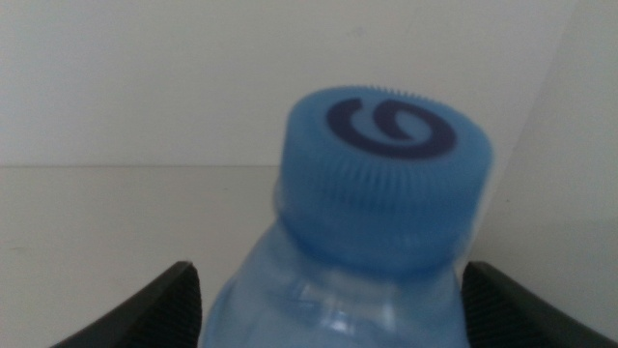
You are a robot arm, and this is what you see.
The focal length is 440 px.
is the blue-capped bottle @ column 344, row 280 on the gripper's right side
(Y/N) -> Y
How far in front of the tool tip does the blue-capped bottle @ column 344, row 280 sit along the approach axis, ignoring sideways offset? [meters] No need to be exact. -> 0.13 m
